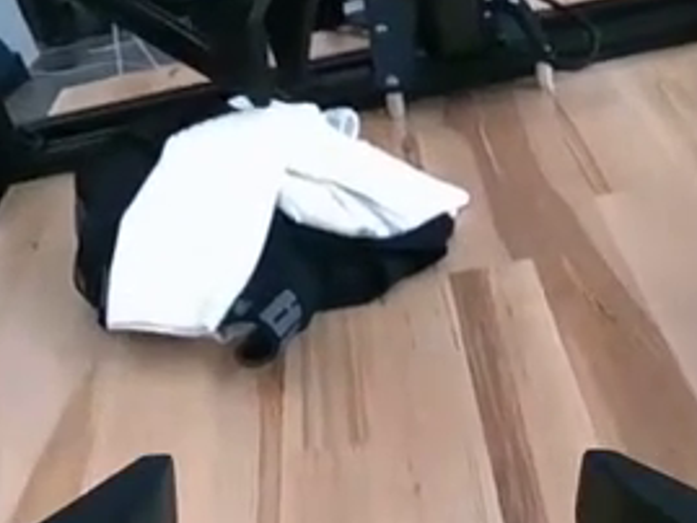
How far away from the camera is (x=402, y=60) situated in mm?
640

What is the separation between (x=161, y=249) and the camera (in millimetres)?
443

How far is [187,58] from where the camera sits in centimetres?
61.8

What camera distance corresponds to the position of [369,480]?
34.9cm

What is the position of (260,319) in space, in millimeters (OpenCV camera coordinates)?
(-43, 29, 412)

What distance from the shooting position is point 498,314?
42.2cm

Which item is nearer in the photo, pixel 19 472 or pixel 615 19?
pixel 19 472

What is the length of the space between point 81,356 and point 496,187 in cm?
26.3

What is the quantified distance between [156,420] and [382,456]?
0.388ft

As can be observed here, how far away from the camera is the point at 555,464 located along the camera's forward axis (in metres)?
0.337

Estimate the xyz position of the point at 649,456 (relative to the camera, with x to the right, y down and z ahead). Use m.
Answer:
(0.119, 0.078, 0.333)

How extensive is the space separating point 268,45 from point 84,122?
256mm

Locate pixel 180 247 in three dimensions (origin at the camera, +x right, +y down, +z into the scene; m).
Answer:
(-0.089, -0.007, 0.442)

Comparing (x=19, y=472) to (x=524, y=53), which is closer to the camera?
(x=19, y=472)

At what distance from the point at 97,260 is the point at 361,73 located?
26.7 cm

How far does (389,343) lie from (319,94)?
27.8 centimetres

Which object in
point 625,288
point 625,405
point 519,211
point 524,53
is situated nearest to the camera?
point 625,405

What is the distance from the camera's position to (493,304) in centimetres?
43.0

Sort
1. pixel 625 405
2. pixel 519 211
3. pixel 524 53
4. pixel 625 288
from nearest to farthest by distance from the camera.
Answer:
1. pixel 625 405
2. pixel 625 288
3. pixel 519 211
4. pixel 524 53

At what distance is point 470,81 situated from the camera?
2.071 feet

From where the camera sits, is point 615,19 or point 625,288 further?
point 615,19

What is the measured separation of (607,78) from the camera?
608mm

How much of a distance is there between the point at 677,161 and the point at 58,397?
1.226 ft
